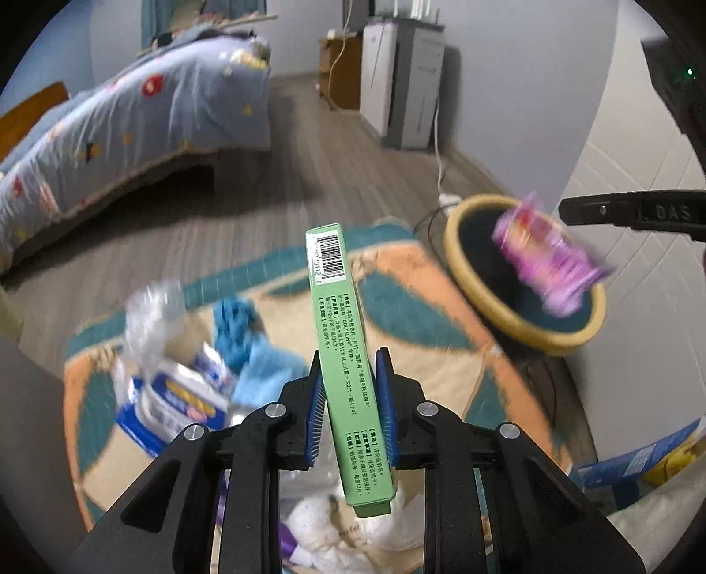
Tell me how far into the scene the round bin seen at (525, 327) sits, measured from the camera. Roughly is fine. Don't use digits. twenty-three centimetres
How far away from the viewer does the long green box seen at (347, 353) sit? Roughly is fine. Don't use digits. ten centimetres
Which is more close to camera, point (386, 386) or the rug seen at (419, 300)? point (386, 386)
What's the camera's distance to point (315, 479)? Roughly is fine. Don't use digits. sixteen centimetres
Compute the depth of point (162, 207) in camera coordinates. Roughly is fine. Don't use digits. seventy-seven centimetres
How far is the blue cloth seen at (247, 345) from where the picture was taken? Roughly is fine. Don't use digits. twenty-one centimetres
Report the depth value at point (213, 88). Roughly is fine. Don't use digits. fifty centimetres
